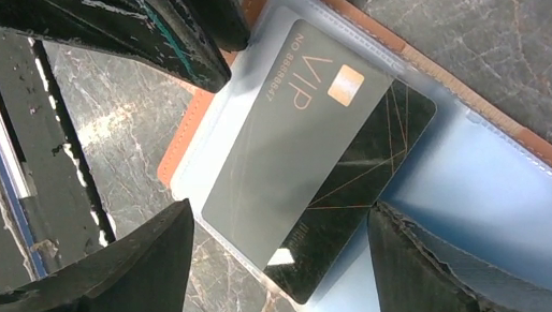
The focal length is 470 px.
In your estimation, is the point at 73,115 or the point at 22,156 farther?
the point at 22,156

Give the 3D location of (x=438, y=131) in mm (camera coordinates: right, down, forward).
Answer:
(50, -8, 142)

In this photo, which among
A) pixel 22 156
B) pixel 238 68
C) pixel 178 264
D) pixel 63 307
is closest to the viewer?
pixel 63 307

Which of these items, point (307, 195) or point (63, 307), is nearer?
point (63, 307)

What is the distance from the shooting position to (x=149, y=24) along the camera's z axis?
135 mm

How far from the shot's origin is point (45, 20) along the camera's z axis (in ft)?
0.46

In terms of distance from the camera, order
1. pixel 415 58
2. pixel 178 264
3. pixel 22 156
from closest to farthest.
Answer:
pixel 178 264, pixel 415 58, pixel 22 156

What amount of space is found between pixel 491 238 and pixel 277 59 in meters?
0.09

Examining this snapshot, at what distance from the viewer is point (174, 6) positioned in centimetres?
12.5

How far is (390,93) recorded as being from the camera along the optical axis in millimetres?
139

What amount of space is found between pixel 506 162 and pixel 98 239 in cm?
19.4

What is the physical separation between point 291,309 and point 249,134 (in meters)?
0.07

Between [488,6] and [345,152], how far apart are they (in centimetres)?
6.0

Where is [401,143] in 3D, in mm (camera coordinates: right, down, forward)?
(38, -4, 140)

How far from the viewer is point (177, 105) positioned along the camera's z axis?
19.8 cm

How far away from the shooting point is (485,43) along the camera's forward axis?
136 mm

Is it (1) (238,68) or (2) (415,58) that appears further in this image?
(1) (238,68)

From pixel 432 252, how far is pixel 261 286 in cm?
10.9

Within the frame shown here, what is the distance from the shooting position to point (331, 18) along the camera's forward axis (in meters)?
0.15

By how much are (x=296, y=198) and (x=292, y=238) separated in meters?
0.01

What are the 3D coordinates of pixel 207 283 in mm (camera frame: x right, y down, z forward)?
(-30, 57, 208)

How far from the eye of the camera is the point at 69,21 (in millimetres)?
142

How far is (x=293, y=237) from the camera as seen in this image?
16.4 cm
